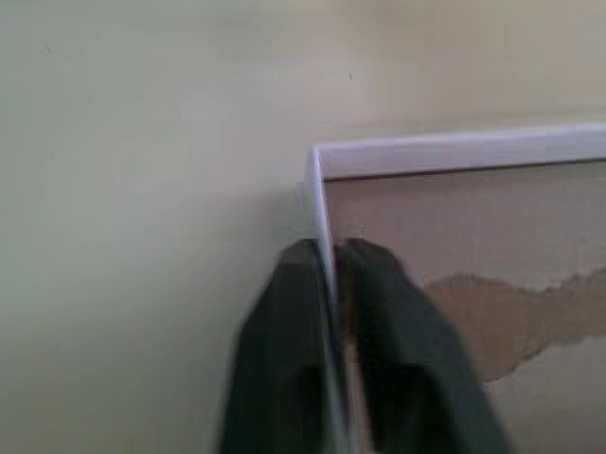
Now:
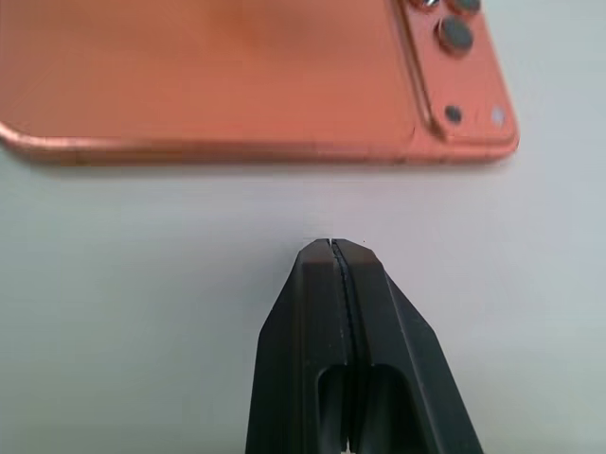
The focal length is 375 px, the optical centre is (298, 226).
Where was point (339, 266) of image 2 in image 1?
on the gripper
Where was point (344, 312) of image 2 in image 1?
on the gripper
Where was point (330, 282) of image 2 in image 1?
on the gripper
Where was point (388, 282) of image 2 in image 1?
on the gripper
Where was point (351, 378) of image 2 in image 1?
on the gripper
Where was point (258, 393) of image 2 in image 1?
on the gripper
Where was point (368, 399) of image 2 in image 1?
on the gripper
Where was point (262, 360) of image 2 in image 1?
on the gripper
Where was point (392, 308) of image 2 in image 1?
on the gripper
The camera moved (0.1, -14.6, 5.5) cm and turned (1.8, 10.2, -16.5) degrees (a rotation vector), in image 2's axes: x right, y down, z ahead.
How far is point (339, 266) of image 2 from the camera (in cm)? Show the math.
Same point in image 1: it moves with the camera, so can't triangulate
Estimated depth ≈ 7.7 cm
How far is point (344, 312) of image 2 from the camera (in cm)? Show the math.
Same point in image 1: it moves with the camera, so can't triangulate
Estimated depth ≈ 6.6 cm
